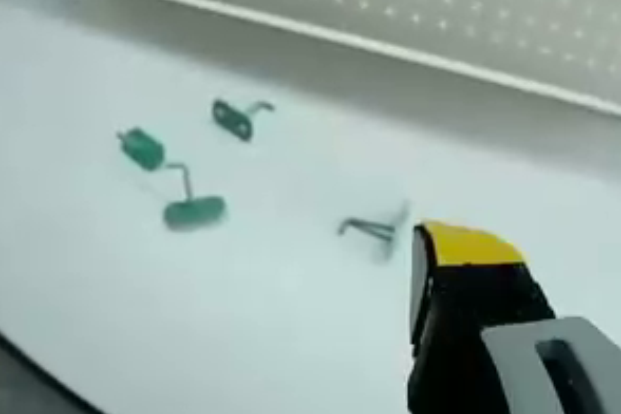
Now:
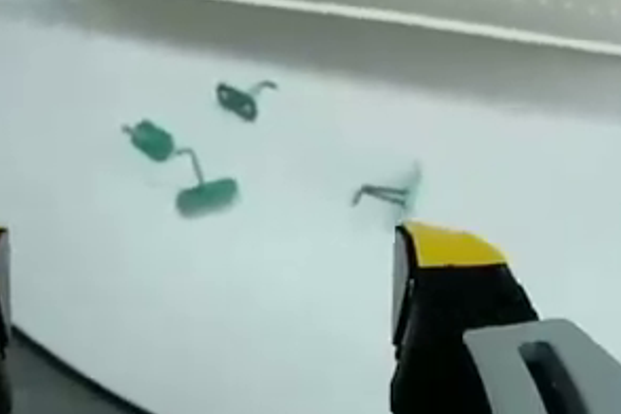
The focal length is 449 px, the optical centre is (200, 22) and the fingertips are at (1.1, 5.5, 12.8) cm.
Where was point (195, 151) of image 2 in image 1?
[187, 166]
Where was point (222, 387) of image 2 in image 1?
[200, 405]
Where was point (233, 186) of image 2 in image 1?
[221, 205]
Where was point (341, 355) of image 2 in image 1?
[322, 382]
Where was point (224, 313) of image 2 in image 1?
[206, 332]
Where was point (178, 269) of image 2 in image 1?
[163, 284]
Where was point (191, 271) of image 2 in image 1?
[175, 287]
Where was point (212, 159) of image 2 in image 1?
[202, 175]
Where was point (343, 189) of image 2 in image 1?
[330, 218]
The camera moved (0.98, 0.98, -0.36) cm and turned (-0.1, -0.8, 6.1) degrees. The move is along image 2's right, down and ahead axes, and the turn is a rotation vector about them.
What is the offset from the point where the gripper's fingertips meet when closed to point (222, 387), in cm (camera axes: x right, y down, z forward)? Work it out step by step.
Same point in image 1: (200, 405)
Lens distortion: too large to triangulate
Estimated depth ≈ 19.7 cm
Right of the camera ≈ 1.3 cm
Down from the camera ≈ 21.3 cm
From the fingertips = (right, down, depth) - fingertips = (1.3, 21.3, 19.7) - (1.1, 5.5, 12.8) = (0.2, 15.8, 6.9) cm
Between the fingers? no
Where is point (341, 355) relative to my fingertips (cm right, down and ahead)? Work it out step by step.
Same point in image 1: (322, 382)
Lens distortion: too large to triangulate
Estimated depth ≈ 19.7 cm
Right of the camera ≈ 8.1 cm
Down from the camera ≈ 19.3 cm
From the fingertips = (right, down, depth) - fingertips = (8.1, 19.3, 19.7) - (1.1, 5.5, 12.8) = (7.0, 13.8, 6.9) cm
Between the fingers? no
